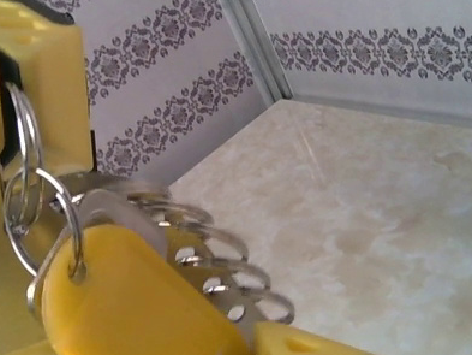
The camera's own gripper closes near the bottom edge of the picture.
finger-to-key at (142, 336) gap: 2.4 centimetres
